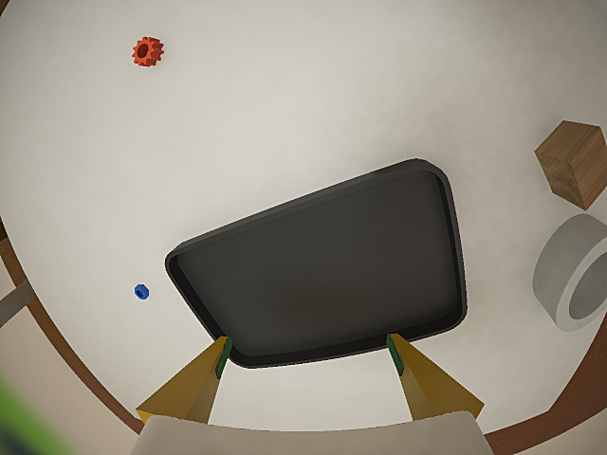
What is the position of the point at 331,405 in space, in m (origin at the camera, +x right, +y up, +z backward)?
(0.038, -0.242, -0.310)

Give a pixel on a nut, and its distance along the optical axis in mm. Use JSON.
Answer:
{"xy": [141, 291], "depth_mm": 264}

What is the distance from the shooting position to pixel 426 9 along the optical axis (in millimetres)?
130

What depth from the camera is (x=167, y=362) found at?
333 millimetres

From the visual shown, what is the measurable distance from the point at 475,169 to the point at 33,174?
520 mm

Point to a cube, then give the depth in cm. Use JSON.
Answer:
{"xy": [575, 162], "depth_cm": 11.1}

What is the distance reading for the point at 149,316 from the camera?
11.53 inches

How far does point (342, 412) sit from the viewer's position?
31.6 centimetres

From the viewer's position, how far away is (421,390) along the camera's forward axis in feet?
0.34

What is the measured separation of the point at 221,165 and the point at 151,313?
0.723 ft

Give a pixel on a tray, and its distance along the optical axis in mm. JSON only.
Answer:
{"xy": [331, 270], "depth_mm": 219}

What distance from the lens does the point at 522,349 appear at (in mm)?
232

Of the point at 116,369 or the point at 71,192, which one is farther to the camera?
the point at 116,369

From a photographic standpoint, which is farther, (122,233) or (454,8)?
(122,233)

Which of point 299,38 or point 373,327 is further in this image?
point 373,327

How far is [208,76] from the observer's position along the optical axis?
0.17 meters

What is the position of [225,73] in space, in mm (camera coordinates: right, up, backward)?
(-58, 113, -170)

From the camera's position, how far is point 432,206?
0.604 feet

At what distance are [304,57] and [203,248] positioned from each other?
0.18 m

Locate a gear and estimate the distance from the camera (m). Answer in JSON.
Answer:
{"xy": [152, 54], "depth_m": 0.158}

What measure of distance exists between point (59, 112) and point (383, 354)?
0.46 metres
